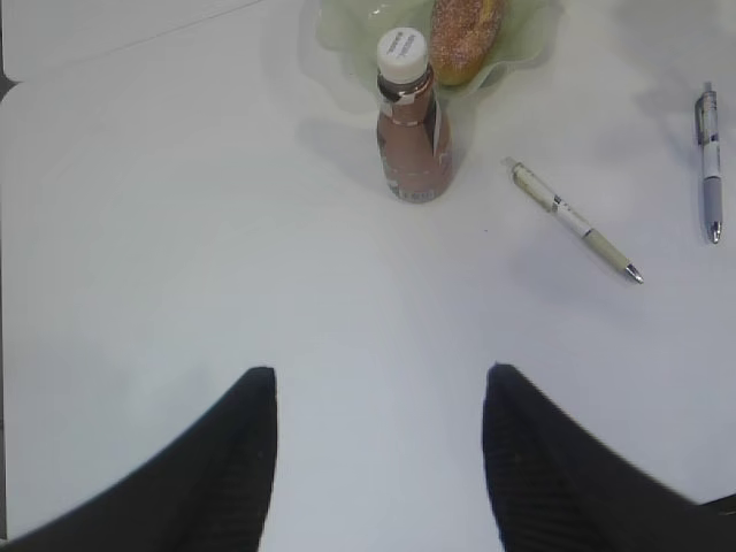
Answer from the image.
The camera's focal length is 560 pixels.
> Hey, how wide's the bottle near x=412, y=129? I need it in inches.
Around 1.8 in, I'd say.
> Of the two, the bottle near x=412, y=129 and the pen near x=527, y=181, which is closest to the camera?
The bottle, it seems.
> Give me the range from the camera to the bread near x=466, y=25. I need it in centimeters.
About 49.0 cm.
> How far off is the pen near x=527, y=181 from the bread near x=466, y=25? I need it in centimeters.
Around 14.4 cm.
